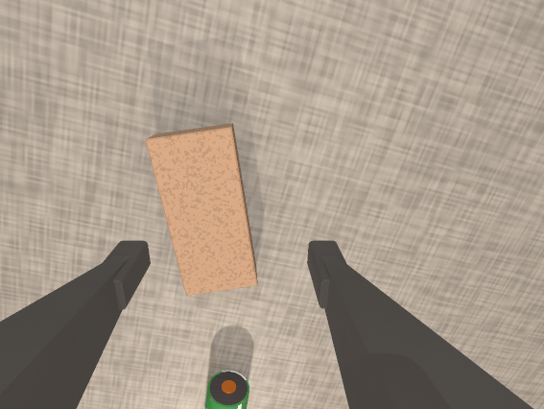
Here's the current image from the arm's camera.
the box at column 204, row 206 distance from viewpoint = 7.3 in.
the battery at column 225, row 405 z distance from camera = 9.1 in.
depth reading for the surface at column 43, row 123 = 7.3 in.
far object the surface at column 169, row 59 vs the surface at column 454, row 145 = The surface at column 454, row 145.
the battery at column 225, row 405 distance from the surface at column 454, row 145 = 9.6 in.
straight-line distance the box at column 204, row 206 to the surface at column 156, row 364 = 6.1 in.
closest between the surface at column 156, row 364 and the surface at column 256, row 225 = The surface at column 256, row 225.
